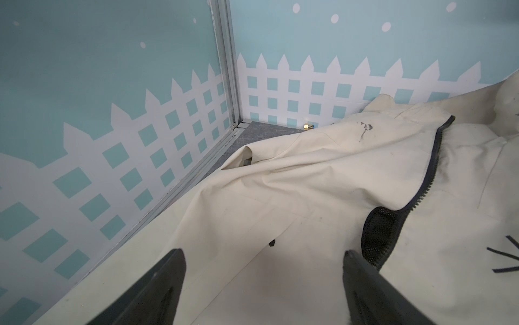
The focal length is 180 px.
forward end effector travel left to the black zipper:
11 centimetres
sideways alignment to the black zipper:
Right by 16 centimetres
